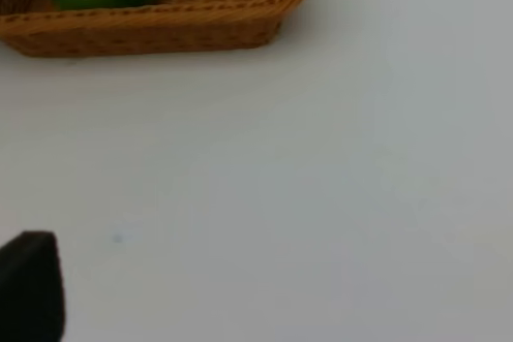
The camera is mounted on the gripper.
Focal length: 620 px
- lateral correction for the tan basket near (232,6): left
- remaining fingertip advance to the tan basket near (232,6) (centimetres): 37.0
